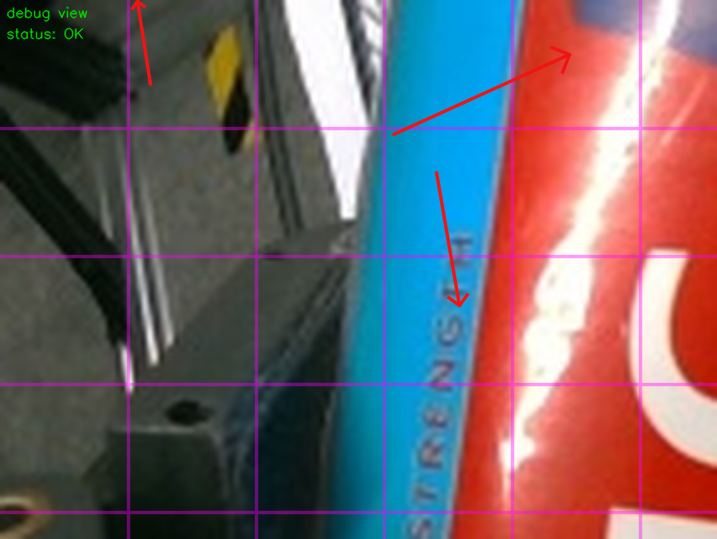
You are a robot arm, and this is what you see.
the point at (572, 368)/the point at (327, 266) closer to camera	The point at (572, 368)
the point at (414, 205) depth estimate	3 inches
